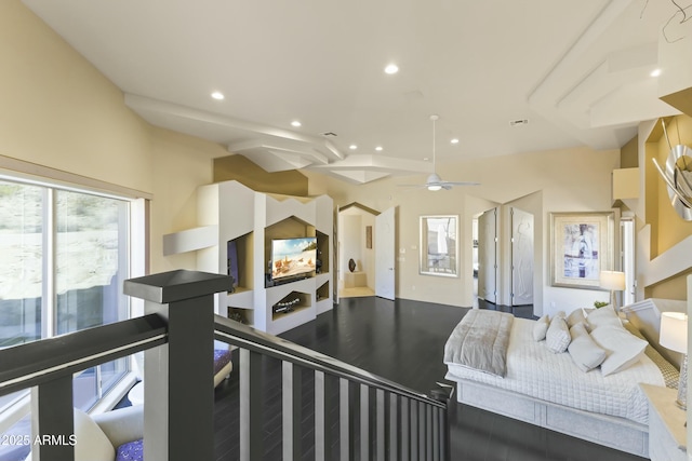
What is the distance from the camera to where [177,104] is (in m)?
3.55

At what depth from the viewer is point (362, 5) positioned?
6.61ft

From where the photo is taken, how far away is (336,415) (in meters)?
2.96

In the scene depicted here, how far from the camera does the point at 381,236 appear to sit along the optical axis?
25.8ft

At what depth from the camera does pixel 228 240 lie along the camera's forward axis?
4.46 m

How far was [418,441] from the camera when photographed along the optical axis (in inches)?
69.2

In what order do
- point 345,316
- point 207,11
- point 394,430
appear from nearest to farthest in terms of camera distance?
point 394,430 → point 207,11 → point 345,316

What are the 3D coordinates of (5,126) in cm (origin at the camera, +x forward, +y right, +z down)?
(183, -208, -64)

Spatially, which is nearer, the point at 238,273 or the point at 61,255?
the point at 61,255

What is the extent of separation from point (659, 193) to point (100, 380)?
656cm

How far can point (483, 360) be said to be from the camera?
2959 mm

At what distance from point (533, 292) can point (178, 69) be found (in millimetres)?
7176

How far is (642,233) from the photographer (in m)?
3.87

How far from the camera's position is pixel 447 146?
546 cm

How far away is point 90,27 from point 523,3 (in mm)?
3099

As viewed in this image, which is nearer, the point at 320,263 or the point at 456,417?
the point at 456,417

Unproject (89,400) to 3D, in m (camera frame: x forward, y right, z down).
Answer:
(2.83, -2.43, 1.61)

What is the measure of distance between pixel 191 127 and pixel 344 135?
2.19m

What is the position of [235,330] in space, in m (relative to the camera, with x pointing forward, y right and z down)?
(0.65, -0.24, 0.22)

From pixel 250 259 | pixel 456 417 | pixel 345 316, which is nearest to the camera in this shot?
pixel 456 417

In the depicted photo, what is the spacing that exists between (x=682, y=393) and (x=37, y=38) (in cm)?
503

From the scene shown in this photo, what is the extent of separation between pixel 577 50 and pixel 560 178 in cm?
387
